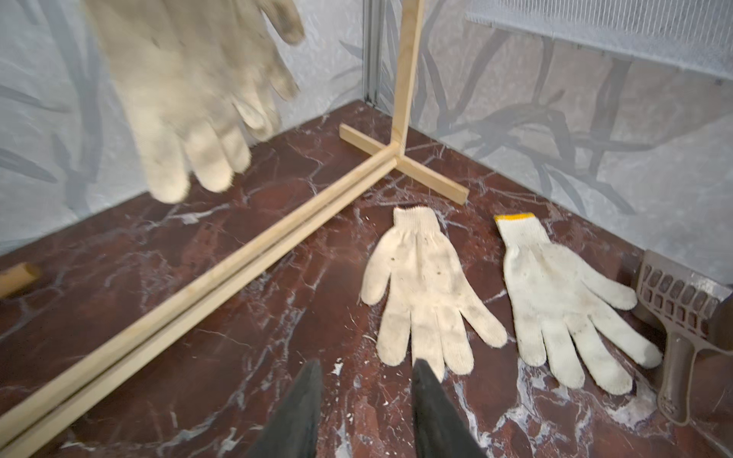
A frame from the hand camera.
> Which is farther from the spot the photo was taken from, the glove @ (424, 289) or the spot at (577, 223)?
the spot at (577, 223)
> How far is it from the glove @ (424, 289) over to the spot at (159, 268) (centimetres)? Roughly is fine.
around 33 cm
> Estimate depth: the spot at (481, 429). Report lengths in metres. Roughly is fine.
around 0.23 m
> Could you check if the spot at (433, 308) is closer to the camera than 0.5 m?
yep
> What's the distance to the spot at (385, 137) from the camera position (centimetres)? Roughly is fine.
around 53 cm
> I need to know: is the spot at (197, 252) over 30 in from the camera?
nope
